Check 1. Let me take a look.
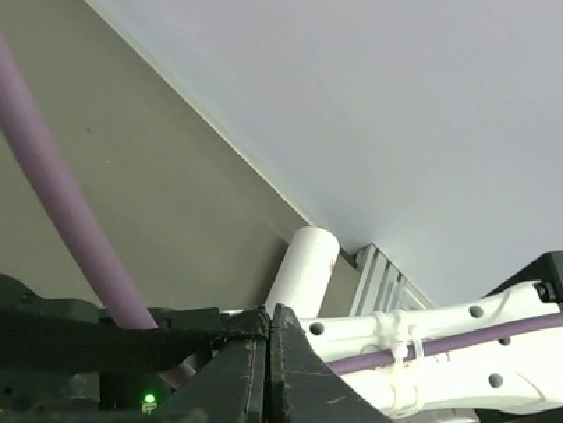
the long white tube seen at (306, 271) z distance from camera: 67.1 cm
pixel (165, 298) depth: 58.8 cm
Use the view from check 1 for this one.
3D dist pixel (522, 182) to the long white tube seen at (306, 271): 31.9 cm
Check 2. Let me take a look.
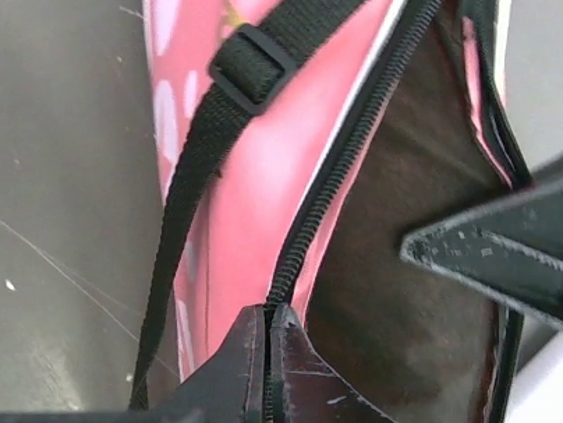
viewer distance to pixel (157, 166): 34.2 cm
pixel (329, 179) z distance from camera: 15.5 cm
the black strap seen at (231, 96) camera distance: 15.8 cm
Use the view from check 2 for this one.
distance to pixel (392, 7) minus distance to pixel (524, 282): -6.5 cm
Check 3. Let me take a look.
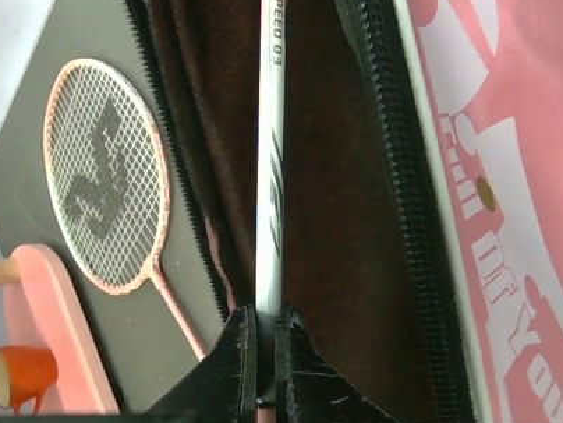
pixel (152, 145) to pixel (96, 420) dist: 44.9 cm
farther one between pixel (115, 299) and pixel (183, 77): pixel (115, 299)
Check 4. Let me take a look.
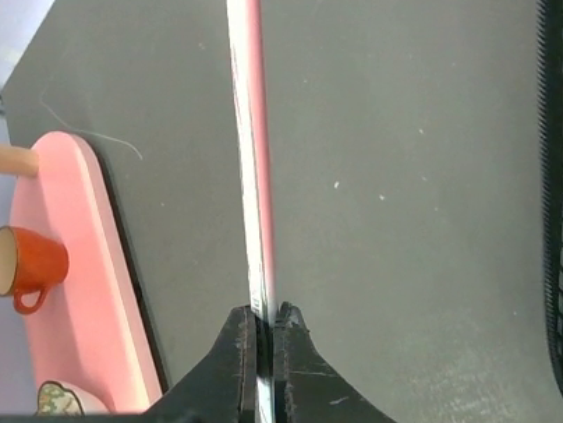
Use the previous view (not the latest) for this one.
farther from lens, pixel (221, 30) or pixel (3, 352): pixel (3, 352)
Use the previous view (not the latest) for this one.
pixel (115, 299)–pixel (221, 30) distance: 42.7 cm
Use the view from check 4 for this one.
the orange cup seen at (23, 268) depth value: 47.5 cm
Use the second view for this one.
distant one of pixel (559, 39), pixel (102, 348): pixel (559, 39)
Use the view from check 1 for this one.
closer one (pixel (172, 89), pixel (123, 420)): pixel (123, 420)
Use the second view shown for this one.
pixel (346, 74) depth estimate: 15.7 cm
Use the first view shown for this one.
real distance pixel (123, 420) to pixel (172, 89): 73.7 cm
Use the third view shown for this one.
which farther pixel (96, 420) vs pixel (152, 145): pixel (152, 145)
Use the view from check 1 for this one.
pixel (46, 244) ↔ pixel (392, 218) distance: 51.7 cm
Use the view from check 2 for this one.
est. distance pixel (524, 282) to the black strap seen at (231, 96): 14.3 cm
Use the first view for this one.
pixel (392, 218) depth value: 84.9 cm
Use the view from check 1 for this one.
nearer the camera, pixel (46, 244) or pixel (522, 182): pixel (46, 244)
